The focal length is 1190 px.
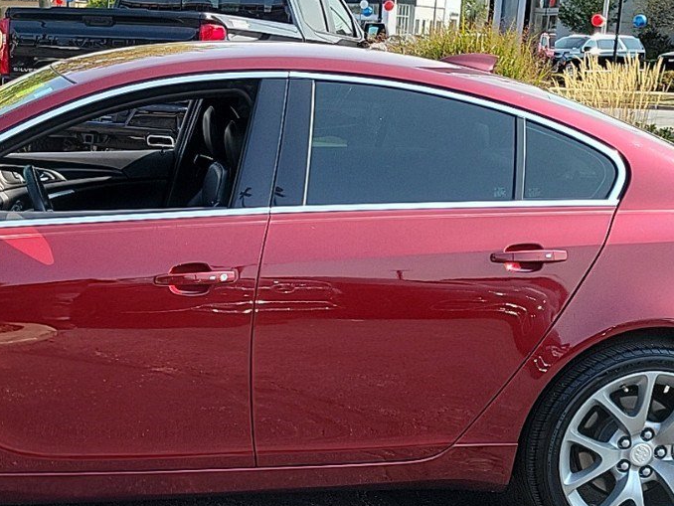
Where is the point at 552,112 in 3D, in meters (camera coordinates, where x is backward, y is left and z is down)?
(-4.04, -0.69, -0.45)

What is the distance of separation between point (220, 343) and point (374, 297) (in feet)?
1.61

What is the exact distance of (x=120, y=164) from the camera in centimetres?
512

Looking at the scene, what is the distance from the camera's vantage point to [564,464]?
13.0 feet

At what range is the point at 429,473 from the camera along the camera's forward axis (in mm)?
3916

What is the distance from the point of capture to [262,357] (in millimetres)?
3599

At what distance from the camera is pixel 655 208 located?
3.99 metres

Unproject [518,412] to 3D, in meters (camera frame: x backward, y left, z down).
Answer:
(-3.88, -0.57, 0.51)

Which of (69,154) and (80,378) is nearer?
(80,378)

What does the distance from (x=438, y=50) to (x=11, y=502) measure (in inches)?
441

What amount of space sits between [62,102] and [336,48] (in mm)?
1059

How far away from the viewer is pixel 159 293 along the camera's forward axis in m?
3.49

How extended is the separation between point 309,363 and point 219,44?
1.21m

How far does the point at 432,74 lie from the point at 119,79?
1.02 m

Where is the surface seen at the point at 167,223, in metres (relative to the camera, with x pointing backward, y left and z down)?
(-3.59, 0.51, -0.09)

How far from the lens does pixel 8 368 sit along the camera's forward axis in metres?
3.43

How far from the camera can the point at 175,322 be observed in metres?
3.51

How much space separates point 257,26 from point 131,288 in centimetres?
679

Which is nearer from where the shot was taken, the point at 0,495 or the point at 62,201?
the point at 0,495

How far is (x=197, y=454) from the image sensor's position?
365cm
